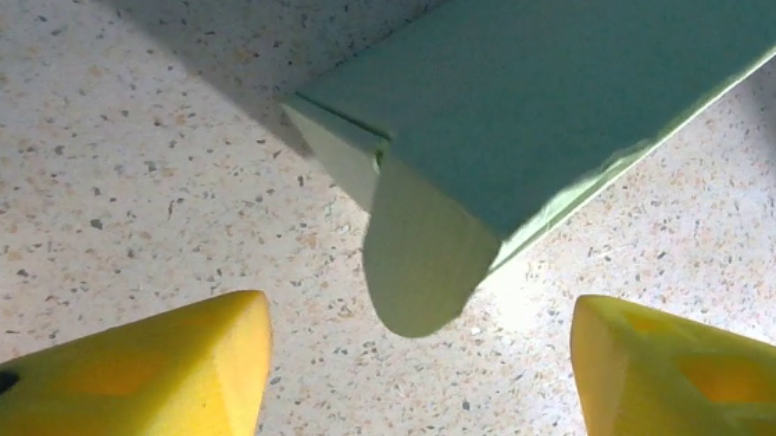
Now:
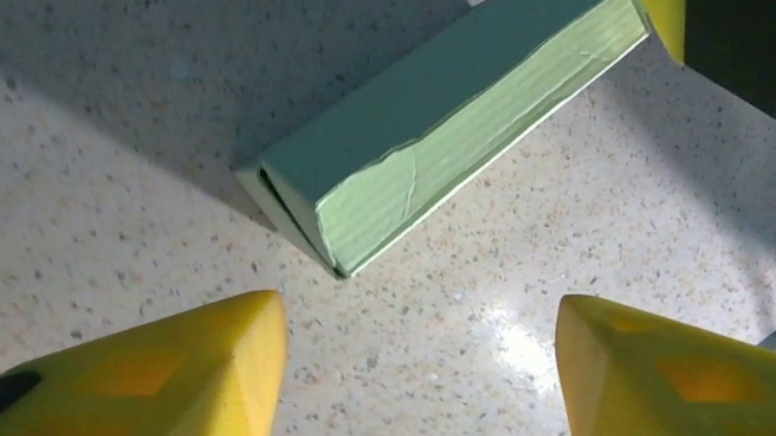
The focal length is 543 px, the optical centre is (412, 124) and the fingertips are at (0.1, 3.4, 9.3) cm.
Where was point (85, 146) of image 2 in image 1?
[123, 9]
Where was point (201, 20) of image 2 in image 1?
out of view
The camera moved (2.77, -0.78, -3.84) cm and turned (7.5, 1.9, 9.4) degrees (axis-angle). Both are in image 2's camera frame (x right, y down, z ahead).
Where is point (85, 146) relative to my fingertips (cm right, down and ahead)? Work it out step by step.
Match in image 1: (123, 9)
Lens distortion: small, but there's too little parallax to triangulate reliably
Estimated depth: about 22.4 cm
Right of the camera: about -13.7 cm
Down from the camera: about 0.9 cm
Offset = (right, down, depth) - fingertips = (-13.7, 0.9, 22.4) - (0.1, 3.4, 9.3) = (-13.8, -2.5, 13.1) cm
Between the fingers? no
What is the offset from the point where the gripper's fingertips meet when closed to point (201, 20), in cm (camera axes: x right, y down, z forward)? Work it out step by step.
Match in image 1: out of view, so can't triangulate
Estimated depth: about 24.5 cm
Right of the camera = (x - centre x) * depth / focal length = (201 - 412) * 24.5 / 543 = -9.5 cm
Down from the camera = (y - centre y) * depth / focal length = (20 - 124) * 24.5 / 543 = -4.7 cm
Offset = (right, down, depth) - fingertips = (-9.5, -4.7, 24.5) - (0.1, 3.4, 9.3) = (-9.6, -8.1, 15.2) cm
Between the fingers? no
